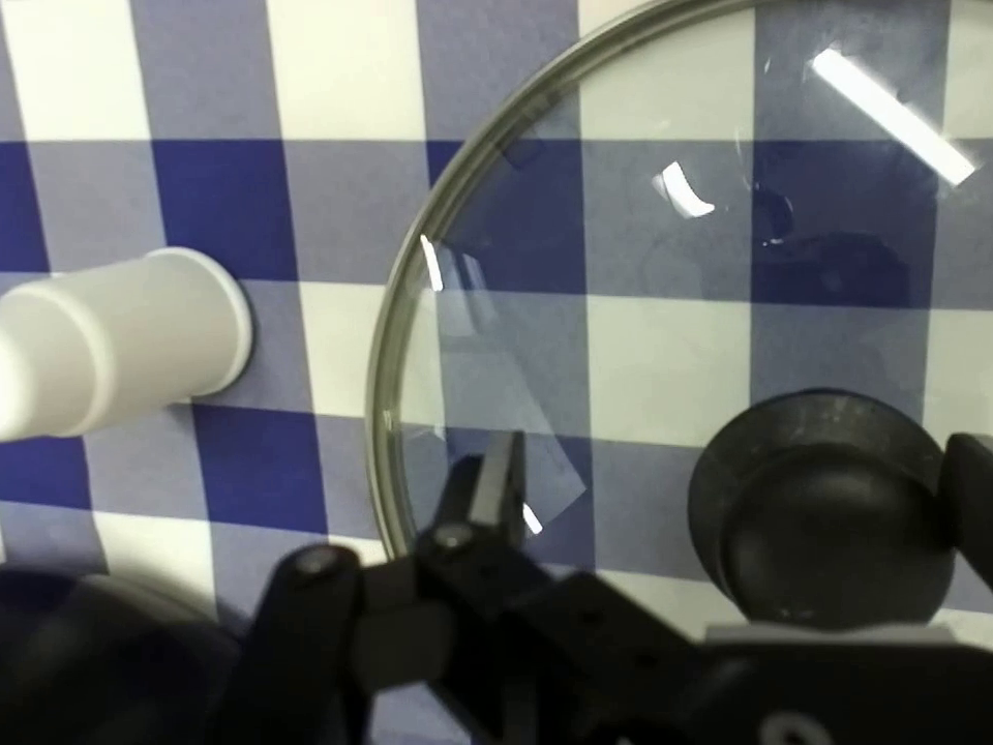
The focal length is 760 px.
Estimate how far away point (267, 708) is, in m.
0.083
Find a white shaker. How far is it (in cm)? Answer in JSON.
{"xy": [99, 347], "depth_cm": 18.8}
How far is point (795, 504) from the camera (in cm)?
15.2
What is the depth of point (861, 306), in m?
0.192
